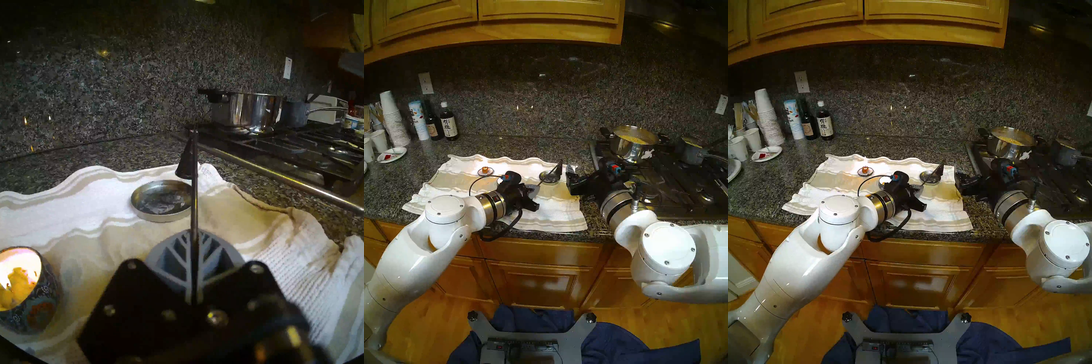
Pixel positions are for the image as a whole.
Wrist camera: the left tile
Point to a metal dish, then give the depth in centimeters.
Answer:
[161,216], 19.2 centimeters

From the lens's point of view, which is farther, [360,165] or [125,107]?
[125,107]

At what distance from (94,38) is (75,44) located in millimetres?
49

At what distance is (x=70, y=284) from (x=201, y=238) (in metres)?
0.11

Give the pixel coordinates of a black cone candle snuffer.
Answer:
[186, 162]

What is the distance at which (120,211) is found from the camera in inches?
8.22

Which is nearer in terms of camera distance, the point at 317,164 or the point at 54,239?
the point at 54,239

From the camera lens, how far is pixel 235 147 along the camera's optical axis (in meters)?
0.40

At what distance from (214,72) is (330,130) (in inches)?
21.66

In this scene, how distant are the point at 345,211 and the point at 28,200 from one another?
44.1 cm

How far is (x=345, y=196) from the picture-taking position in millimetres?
226

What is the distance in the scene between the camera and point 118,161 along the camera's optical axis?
36.9cm

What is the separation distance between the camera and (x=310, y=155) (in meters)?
0.33

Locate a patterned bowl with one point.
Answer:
(15,290)

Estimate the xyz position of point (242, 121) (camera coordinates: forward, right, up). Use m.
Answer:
(0.441, 0.155, 0.154)

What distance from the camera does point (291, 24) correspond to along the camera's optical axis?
722 millimetres

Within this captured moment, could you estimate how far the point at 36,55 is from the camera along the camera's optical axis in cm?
33.6

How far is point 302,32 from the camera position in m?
0.79

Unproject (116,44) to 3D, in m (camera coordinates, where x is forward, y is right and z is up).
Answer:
(0.425, -0.176, 0.364)

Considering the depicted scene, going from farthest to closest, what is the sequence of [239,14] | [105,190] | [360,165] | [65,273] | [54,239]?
[239,14], [360,165], [105,190], [54,239], [65,273]
